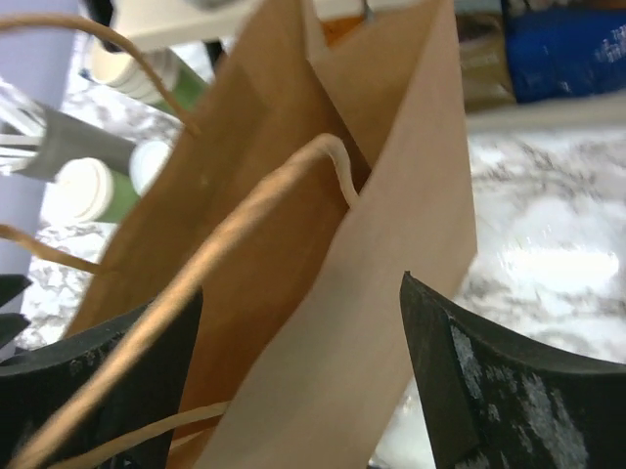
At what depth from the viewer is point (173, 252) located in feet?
0.649

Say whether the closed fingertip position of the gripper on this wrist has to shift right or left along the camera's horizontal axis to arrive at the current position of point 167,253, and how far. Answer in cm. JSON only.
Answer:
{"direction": "left", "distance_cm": 6.9}

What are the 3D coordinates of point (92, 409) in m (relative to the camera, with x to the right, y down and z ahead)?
(-0.045, 0.035, 0.076)

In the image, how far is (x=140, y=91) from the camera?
47.8 cm

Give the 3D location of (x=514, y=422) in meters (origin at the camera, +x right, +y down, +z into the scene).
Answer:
(0.035, 0.033, 0.066)

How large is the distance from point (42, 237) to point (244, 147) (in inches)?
27.29

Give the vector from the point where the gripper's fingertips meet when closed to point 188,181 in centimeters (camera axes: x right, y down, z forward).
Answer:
(-5.8, -4.7, 4.3)

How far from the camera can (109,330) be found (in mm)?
94

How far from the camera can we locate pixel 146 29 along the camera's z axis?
0.322 meters

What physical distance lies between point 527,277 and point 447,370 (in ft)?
1.102

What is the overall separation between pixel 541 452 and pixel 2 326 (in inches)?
12.48

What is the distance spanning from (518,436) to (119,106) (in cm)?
77.4

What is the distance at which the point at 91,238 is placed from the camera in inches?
25.89

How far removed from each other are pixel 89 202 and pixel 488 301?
49.6cm

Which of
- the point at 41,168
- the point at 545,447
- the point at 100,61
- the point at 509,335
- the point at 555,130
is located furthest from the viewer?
the point at 41,168

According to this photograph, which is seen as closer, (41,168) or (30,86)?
(41,168)

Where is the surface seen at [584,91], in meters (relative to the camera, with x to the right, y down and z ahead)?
(0.239, -0.129, 0.338)

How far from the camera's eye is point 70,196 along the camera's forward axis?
1.670ft

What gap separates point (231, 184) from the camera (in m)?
0.213

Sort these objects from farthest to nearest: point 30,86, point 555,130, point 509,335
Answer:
1. point 30,86
2. point 555,130
3. point 509,335

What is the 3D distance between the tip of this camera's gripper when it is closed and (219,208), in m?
0.086

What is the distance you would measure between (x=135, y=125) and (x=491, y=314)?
619 mm

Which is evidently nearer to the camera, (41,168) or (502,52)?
(502,52)

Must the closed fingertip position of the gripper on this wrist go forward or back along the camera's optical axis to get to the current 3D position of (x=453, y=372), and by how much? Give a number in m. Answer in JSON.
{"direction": "back", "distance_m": 0.054}

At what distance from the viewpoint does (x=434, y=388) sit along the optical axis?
0.361ft

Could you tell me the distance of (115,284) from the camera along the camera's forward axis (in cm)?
18.0

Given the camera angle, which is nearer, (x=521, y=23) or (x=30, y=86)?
(x=521, y=23)
